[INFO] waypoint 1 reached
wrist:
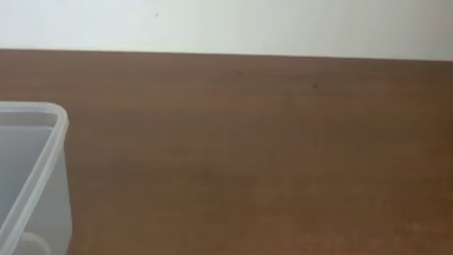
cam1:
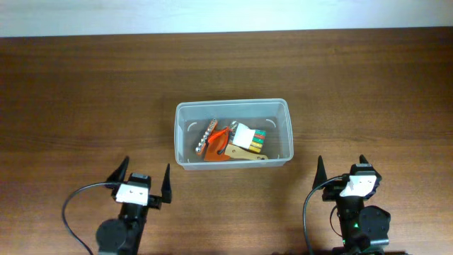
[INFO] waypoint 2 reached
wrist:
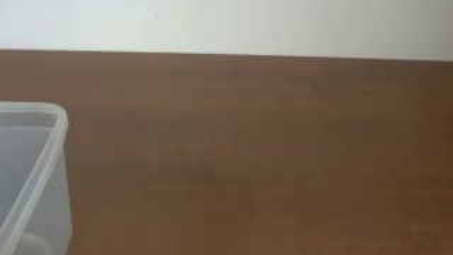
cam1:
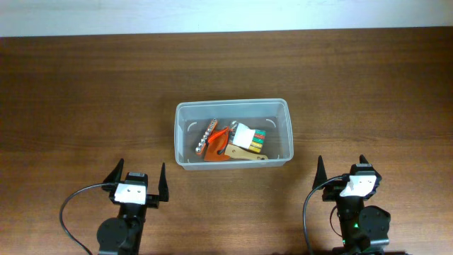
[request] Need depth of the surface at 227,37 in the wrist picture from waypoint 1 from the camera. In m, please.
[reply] 0.627 m
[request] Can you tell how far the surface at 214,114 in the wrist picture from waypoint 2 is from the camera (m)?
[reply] 0.494 m
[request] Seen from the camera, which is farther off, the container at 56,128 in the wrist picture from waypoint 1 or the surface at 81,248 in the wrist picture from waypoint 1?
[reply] the surface at 81,248 in the wrist picture from waypoint 1
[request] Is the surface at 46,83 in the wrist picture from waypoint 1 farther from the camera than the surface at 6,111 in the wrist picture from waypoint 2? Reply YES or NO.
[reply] YES
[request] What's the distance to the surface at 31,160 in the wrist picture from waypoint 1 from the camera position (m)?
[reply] 0.307 m
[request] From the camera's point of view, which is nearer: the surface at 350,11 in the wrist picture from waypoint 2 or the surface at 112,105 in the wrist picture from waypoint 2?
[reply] the surface at 112,105 in the wrist picture from waypoint 2
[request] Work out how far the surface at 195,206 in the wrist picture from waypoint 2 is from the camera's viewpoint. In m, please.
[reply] 0.369 m
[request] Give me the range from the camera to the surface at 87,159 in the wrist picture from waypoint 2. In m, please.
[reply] 0.418 m
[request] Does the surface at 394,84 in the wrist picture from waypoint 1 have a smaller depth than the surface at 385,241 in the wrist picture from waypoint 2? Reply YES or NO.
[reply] NO
